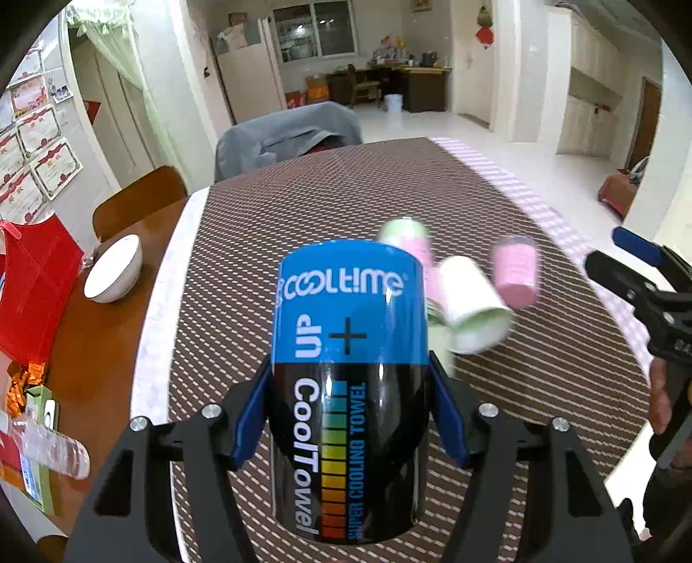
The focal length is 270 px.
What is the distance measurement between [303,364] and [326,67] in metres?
5.123

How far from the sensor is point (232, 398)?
7.9 cm

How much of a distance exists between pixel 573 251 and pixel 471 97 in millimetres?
3940

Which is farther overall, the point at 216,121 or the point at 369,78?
the point at 369,78

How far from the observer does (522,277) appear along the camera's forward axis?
0.246m

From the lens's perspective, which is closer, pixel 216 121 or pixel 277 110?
pixel 216 121

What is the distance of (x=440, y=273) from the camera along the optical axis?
277 millimetres

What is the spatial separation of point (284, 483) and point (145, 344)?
0.363 metres

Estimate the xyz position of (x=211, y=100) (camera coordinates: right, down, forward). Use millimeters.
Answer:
(-1261, -1751, 1751)

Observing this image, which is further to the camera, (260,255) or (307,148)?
(307,148)

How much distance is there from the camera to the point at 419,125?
269.9 centimetres

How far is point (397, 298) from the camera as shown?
0.297ft

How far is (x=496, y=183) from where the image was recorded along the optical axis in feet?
1.503

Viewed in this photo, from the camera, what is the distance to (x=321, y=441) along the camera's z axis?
7.4cm

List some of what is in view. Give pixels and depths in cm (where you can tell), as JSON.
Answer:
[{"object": "dotted brown tablecloth", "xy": [302, 208], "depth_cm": 45.7}, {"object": "plastic bottle", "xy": [47, 446]}]

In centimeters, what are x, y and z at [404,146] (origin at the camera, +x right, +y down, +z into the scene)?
(14.3, -36.6, 60.1)

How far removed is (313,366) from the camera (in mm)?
82

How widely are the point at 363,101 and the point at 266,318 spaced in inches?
183.92
